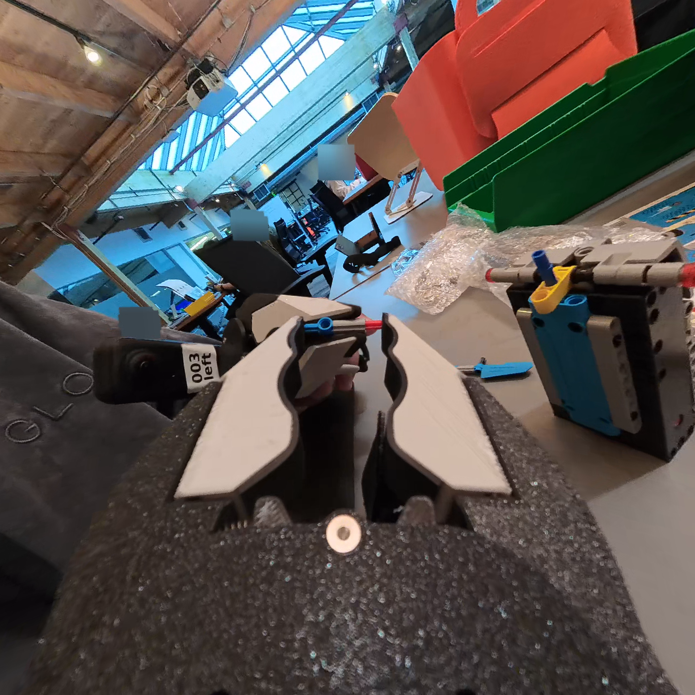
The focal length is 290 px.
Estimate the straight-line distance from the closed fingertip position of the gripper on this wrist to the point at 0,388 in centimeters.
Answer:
29.0

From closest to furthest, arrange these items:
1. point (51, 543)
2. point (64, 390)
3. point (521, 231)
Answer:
point (51, 543) → point (64, 390) → point (521, 231)

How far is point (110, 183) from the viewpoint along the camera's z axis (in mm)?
4446

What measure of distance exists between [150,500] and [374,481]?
184 millimetres

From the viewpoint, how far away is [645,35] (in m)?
0.638

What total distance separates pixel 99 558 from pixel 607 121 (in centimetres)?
51.0

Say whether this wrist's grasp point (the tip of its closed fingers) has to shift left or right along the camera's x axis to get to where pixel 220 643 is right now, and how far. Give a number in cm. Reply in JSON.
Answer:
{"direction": "left", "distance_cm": 1.7}

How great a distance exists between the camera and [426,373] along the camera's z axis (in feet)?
0.314

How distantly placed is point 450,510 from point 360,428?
23.7 centimetres

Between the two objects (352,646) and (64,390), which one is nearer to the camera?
(352,646)

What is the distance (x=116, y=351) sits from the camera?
0.188 metres

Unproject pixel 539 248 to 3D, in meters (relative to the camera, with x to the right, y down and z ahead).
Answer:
(0.184, -0.095, 0.279)

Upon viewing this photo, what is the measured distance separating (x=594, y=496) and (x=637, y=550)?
2.6 centimetres

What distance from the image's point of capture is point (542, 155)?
332 millimetres

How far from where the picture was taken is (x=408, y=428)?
0.076 m

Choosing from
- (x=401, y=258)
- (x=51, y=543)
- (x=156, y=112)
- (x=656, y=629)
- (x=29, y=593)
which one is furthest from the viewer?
(x=156, y=112)

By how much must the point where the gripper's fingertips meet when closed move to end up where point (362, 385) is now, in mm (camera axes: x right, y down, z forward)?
(19, 61, 199)

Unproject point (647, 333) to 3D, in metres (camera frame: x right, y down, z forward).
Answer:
(0.115, -0.005, 0.112)

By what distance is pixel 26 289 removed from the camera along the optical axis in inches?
194.61

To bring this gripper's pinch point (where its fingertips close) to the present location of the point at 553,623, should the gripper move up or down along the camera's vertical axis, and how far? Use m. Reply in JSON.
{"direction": "down", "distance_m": 0.055}

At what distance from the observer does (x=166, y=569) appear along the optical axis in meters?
0.047

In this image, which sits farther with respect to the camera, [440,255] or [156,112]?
[156,112]

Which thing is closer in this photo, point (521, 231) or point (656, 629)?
point (656, 629)

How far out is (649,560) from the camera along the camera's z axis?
0.415ft

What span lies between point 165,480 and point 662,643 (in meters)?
0.184

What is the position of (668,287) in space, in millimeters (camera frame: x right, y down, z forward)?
(119, -22, 108)

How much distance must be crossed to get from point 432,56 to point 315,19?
6.498m
